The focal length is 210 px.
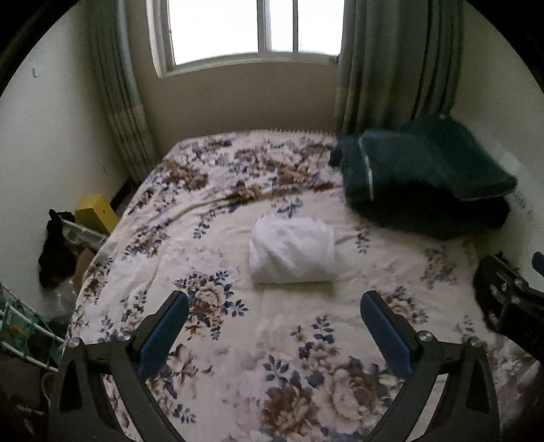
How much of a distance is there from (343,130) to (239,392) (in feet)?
4.84

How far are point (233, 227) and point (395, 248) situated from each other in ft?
1.94

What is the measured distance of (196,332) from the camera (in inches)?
19.93

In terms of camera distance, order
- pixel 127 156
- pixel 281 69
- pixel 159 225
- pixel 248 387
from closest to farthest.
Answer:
pixel 248 387 < pixel 159 225 < pixel 281 69 < pixel 127 156

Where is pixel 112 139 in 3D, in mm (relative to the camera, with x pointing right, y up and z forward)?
(-1556, 859, 1381)

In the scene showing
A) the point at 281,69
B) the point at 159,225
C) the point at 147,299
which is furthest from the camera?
the point at 281,69

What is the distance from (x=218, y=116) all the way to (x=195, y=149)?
1.531 feet

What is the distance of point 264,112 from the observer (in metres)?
1.33

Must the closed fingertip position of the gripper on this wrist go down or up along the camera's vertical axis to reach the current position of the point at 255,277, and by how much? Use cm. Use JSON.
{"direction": "down", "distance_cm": 10.5}

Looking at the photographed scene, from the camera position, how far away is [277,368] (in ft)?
1.47

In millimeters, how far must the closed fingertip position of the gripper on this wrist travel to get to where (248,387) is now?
472

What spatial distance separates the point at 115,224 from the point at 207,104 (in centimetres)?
117.3

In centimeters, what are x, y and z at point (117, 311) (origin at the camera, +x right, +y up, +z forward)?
(-53.2, -27.6, 50.8)

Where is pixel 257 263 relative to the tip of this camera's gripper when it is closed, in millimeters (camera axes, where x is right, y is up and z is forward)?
(-51, -64, 461)

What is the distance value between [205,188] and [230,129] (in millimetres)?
839

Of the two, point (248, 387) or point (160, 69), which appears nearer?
point (248, 387)

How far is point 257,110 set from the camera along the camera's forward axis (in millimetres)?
1324

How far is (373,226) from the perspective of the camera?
28.41 inches

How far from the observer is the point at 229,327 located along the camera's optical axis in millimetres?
520

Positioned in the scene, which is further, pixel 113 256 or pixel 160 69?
pixel 160 69

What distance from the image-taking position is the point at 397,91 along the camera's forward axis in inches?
39.68

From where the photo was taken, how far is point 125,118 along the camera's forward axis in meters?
1.22

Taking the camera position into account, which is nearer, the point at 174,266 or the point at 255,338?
the point at 255,338

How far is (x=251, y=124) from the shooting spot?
1.41 meters

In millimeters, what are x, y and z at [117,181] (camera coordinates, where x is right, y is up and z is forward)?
(-1564, 477, 1575)

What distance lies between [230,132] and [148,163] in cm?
83.7

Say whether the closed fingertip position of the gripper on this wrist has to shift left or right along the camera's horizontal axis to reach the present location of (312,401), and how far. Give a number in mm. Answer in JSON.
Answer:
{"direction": "right", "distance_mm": 95}
